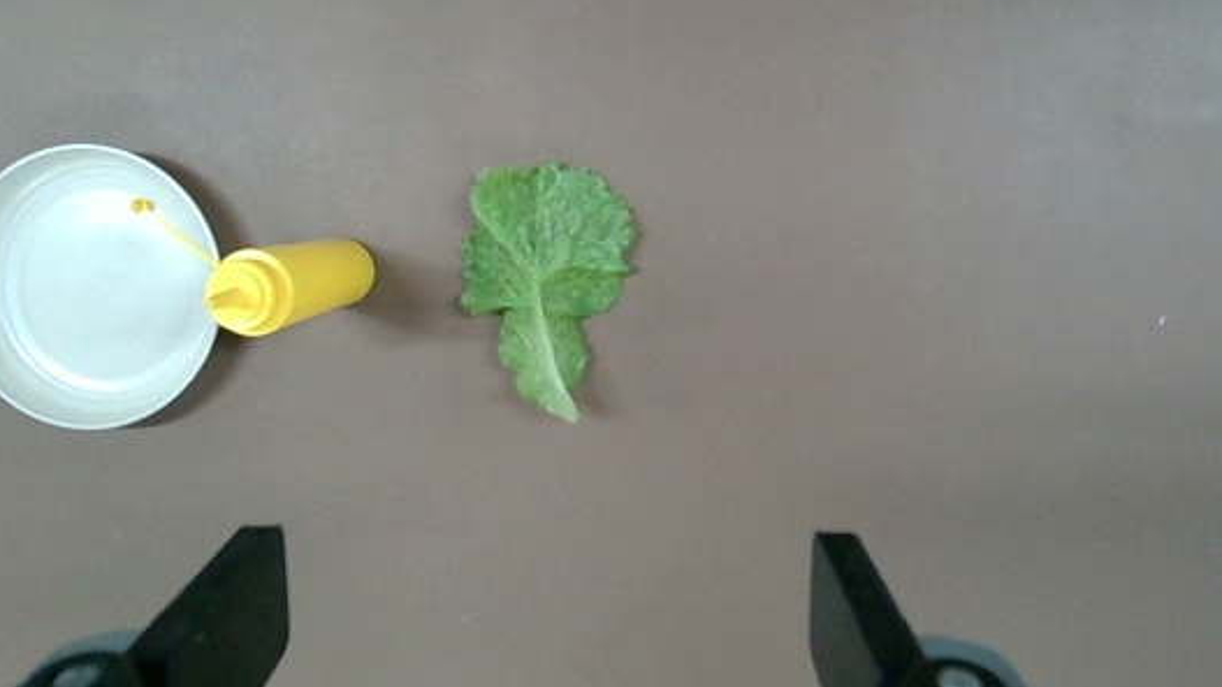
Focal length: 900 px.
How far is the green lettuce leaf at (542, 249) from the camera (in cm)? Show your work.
True span ≈ 13.8 cm
Edges: (503, 362), (572, 168)
Span in pixels = √((572 − 503)² + (362 − 168)²) = 206 px
Distance from the camera = focal length × true span ÷ span in pixels = 900 × 13.8 ÷ 206 = 60.3 cm
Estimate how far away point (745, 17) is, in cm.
59.7
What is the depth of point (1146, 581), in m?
0.587
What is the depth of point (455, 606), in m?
0.626
